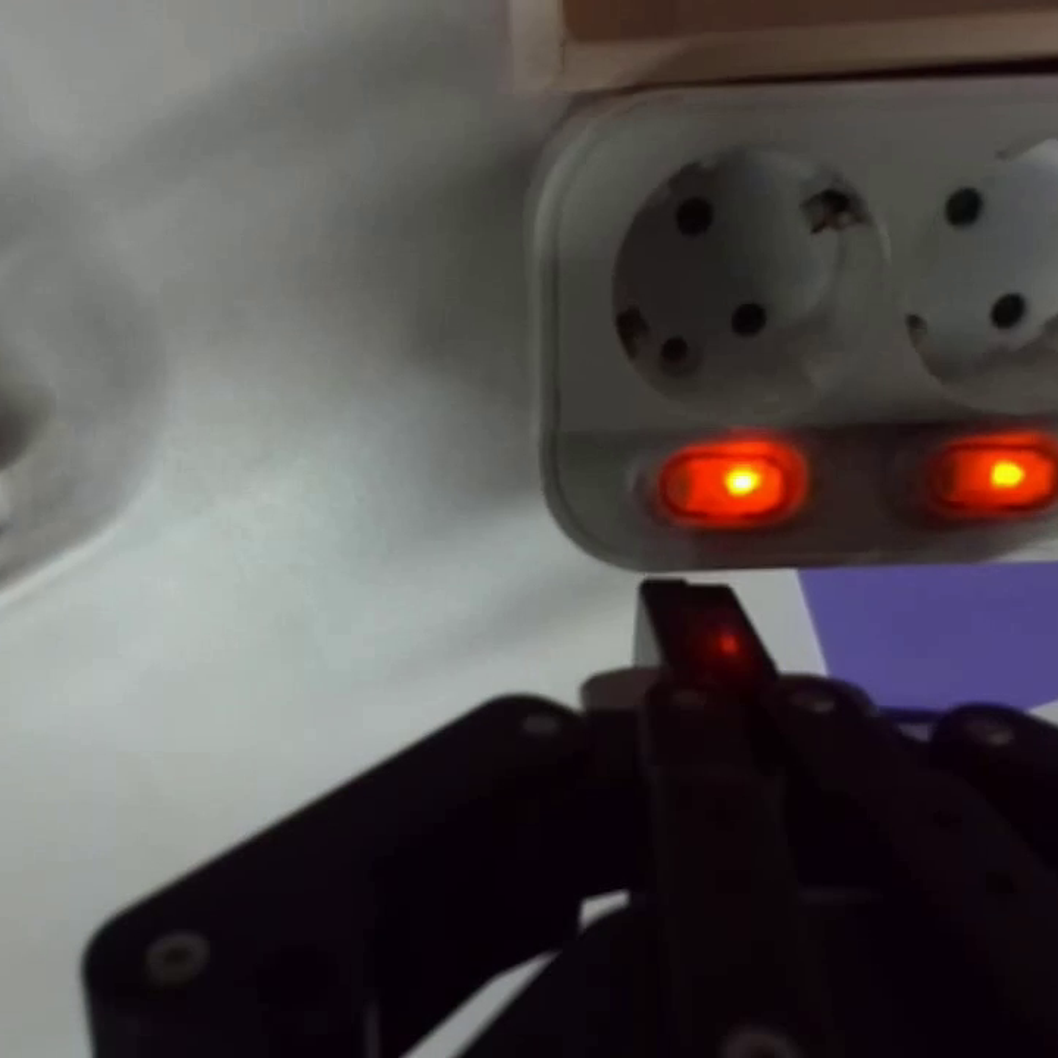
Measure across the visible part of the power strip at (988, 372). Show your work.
Real size ≈ 7.2 cm
Edge pixels: (979, 77), (995, 560)
Size in pixels = √((995 − 979)² + (560 − 77)²) = 483 px
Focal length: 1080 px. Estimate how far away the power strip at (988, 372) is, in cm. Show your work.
Depth = focal length × real size ÷ size in pixels = 1080 × 7.2 ÷ 483 = 16.1 cm
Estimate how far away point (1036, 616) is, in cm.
22.0
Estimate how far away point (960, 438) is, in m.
0.16
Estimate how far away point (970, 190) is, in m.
0.16
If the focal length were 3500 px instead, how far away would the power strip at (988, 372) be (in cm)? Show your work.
Depth = focal length × real size ÷ size in pixels = 3500 × 7.2 ÷ 483 = 52.2 cm
